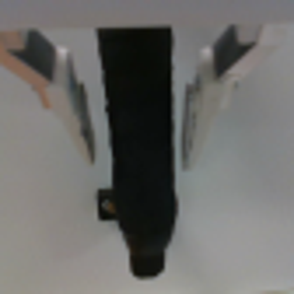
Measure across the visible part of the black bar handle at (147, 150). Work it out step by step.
True size ≈ 2.7 cm
Endpoints: (114, 152), (173, 150)
Size in the image = sqrt((173 - 114)^2 + (152 - 150)^2) = 59 px
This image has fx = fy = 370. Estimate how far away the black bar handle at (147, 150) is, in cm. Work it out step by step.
Distance = focal length * true size / size in the image = 370 * 2.7 / 59 = 16.9 cm
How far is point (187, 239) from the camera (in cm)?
28.0
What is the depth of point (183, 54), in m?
0.223
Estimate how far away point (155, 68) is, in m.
0.150
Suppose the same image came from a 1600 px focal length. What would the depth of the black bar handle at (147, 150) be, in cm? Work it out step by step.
Distance = focal length * true size / size in the image = 1600 * 2.7 / 59 = 73.2 cm
